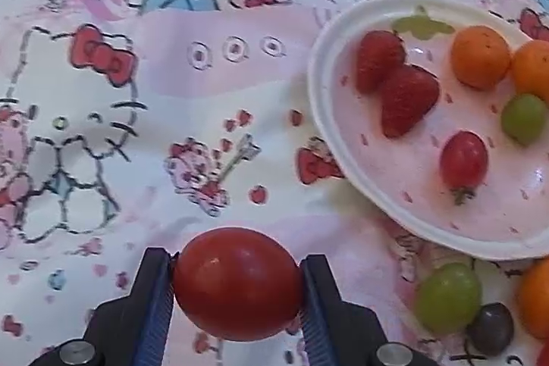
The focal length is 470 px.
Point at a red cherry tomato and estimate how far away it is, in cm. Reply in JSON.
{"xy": [236, 282], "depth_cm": 10.5}
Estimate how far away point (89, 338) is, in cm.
8.5
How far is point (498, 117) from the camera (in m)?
0.276
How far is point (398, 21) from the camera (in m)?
0.301
